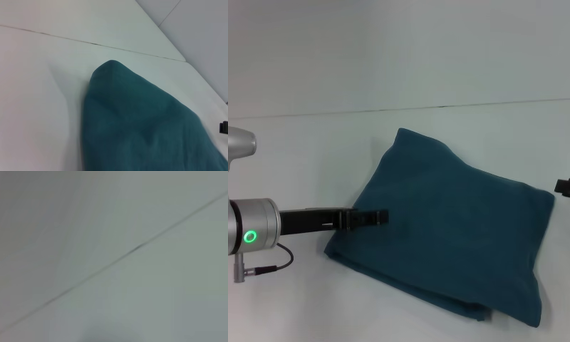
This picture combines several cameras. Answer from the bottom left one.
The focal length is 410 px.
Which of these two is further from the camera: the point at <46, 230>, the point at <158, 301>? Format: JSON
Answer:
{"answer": "point at <46, 230>"}
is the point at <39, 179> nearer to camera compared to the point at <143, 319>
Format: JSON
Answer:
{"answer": false}
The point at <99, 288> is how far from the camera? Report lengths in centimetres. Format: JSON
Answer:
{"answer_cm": 43.7}
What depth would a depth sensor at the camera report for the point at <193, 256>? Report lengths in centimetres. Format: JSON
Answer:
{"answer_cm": 35.3}
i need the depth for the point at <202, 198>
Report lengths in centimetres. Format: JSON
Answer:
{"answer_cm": 39.0}
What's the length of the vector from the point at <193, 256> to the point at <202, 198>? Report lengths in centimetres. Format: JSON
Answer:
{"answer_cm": 6.7}
